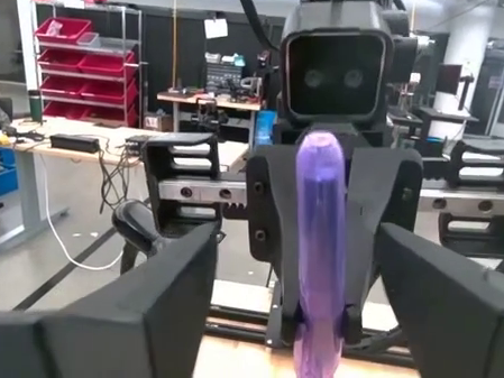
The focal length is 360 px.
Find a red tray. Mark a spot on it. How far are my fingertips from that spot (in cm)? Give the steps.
Where the fingertips would meet: pixel (300, 242), depth ≈ 11.0 cm
Red tray: pixel (75, 26), depth ≈ 437.4 cm
Forward = object depth - fingertip depth = 437.4 - 11.0 = 426.4 cm
Right of the fingertips ≈ -232.9 cm
Down from the fingertips ≈ -187.9 cm
Total distance = √(forward² + right² + down²) = √(426.4² + (-232.9)² + (-187.9)²) = 520.9 cm
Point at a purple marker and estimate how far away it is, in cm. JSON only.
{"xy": [320, 348], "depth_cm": 10.2}
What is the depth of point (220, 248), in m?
2.710
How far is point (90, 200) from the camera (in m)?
3.226
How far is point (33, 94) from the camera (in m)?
2.504
